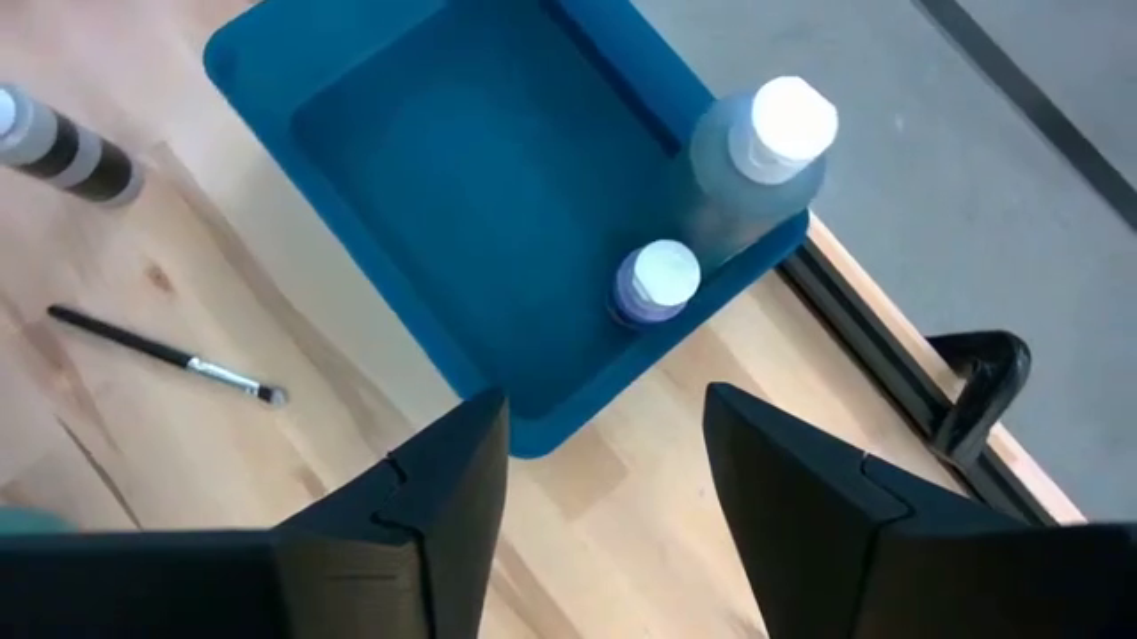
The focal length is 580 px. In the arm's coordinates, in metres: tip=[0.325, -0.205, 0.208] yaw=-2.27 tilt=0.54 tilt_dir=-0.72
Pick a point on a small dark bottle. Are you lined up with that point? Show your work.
Small dark bottle: at (649, 283)
Where the gripper would land: (585, 419)
Offset right in the image ~ 0.024 m
Offset up in the image ~ 0.053 m
Image right, in the arm's axes = (cos(yaw), sin(yaw)) = (cos(-2.27), sin(-2.27)) = (-0.644, -0.765)
Image up, in the arm's axes = (-sin(yaw), cos(yaw)) = (0.765, -0.644)
Move = offset right * image right + offset up * image up = 0.024 * (-0.644, -0.765) + 0.053 * (0.765, -0.644) = (0.025, -0.052) m
Goal = tip + move = (0.325, -0.205) + (0.025, -0.052) = (0.350, -0.257) m
Length of the move = sqrt(0.025**2 + (-0.052)**2) = 0.058 m
Lined up (within 0.02 m)? 0.058 >= 0.02, so no
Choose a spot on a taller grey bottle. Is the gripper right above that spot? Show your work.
Taller grey bottle: at (755, 169)
Where the gripper would land: (585, 419)
Offset right in the image ~ 0.052 m
Offset up in the image ~ 0.079 m
Image right, in the arm's axes = (cos(yaw), sin(yaw)) = (cos(-2.27), sin(-2.27)) = (-0.644, -0.765)
Image up, in the arm's axes = (-sin(yaw), cos(yaw)) = (0.765, -0.644)
Move = offset right * image right + offset up * image up = 0.052 * (-0.644, -0.765) + 0.079 * (0.765, -0.644) = (0.027, -0.091) m
Goal = tip + move = (0.325, -0.205) + (0.027, -0.091) = (0.352, -0.296) m
Length of the move = sqrt(0.027**2 + (-0.091)**2) = 0.095 m
Lined up (within 0.02 m)? 0.095 >= 0.02, so no
